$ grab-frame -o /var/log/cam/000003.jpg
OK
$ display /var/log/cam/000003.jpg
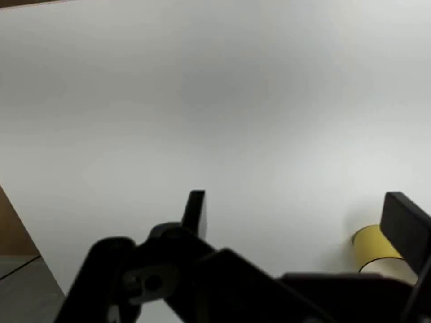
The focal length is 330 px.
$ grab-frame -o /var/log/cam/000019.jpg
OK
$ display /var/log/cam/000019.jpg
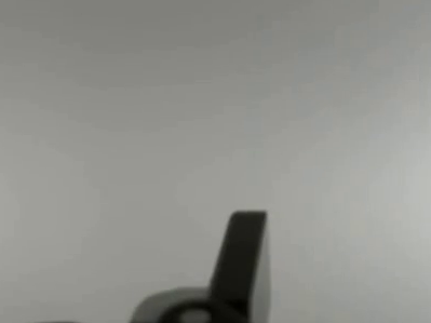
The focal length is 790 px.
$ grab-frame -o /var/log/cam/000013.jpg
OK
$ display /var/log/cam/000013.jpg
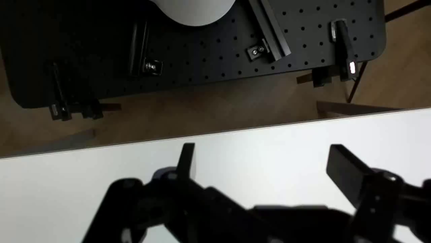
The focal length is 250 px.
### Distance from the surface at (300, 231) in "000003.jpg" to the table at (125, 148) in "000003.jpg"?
Around 35.6 centimeters, point to point.

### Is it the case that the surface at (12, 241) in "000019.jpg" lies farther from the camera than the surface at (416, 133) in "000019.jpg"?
yes

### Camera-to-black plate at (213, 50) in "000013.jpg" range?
It's roughly 47.4 centimeters from the lens.

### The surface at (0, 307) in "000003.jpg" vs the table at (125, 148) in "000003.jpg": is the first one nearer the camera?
no

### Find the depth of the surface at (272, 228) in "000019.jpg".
About 45.9 centimeters from the camera.

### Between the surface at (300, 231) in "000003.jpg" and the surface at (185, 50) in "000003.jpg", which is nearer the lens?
The surface at (185, 50) in "000003.jpg" sits closer.

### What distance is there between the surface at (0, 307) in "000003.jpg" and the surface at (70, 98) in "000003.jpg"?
Just about 191.6 centimeters.

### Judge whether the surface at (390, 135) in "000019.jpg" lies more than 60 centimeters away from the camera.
no

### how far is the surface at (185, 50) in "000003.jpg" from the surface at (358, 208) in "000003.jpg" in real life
Around 39.0 centimeters, point to point.

